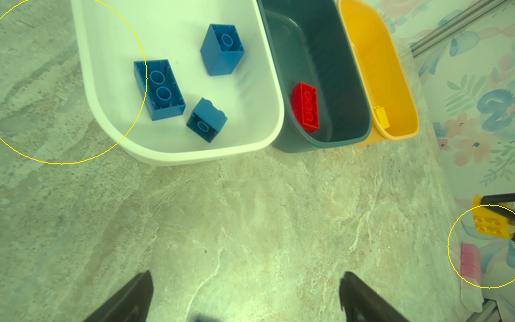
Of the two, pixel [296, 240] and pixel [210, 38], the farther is pixel [296, 240].
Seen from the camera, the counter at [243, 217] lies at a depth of nine inches.
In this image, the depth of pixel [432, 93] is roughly twenty-seven inches.
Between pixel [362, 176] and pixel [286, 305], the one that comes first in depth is pixel [286, 305].
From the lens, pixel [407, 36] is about twenty-seven inches away.
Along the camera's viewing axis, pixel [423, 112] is twenty-four inches out.
